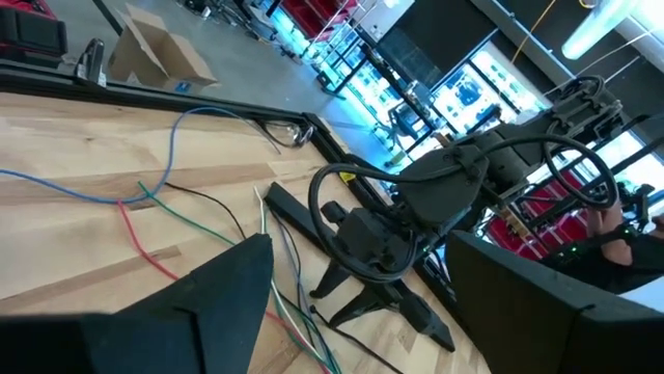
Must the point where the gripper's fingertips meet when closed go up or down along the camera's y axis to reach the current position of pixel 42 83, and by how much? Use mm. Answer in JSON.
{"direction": "up", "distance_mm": 117}

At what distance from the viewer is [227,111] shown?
531 mm

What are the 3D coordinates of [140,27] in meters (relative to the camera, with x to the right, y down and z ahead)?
(-0.979, -0.820, 1.682)

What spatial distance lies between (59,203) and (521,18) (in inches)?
183.25

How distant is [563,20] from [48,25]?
449.2 centimetres

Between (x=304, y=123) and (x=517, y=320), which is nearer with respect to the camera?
(x=517, y=320)

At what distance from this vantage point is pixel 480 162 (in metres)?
0.289

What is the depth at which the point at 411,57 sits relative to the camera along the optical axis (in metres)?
4.279

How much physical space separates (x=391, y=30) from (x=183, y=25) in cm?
262.9

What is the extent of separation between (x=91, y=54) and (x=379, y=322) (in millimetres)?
469

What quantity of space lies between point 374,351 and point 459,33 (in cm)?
443.0

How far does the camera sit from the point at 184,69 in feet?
5.634

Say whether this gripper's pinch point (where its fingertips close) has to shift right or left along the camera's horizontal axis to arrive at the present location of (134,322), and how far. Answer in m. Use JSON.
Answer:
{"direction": "left", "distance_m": 0.036}

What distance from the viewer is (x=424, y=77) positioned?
4.234 meters

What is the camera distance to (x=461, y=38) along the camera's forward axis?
4039 mm

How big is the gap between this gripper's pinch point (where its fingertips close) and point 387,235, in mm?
210

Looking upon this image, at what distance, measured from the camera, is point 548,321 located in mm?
63

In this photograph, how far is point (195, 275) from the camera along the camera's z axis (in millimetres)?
73

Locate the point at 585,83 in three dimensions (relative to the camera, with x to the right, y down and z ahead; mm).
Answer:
(314, -133, 416)

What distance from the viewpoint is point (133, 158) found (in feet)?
1.127

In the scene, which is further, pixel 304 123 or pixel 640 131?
pixel 640 131

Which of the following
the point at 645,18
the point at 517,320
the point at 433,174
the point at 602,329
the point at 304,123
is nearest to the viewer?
the point at 602,329

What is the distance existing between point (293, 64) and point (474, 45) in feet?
7.415

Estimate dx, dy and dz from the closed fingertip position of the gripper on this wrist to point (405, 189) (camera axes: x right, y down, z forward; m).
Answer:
(0.052, -0.019, 0.184)

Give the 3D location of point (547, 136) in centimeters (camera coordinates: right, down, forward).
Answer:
(22.3, -5.6, 34.9)

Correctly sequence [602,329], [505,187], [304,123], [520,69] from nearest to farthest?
[602,329], [505,187], [304,123], [520,69]

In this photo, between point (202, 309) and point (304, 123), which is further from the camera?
point (304, 123)
